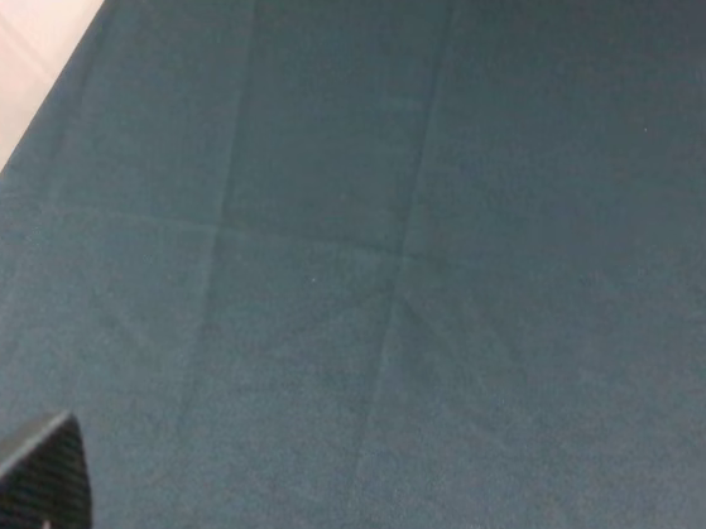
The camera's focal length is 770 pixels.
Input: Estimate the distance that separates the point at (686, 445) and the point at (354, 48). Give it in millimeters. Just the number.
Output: 288
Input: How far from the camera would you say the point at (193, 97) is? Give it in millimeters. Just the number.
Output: 441
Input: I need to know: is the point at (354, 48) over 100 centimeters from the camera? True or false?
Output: False.
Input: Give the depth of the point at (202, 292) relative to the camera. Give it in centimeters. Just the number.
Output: 37.5
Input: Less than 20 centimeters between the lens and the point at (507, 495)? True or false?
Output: False.
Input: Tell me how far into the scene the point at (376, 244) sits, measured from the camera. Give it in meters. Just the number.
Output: 0.396
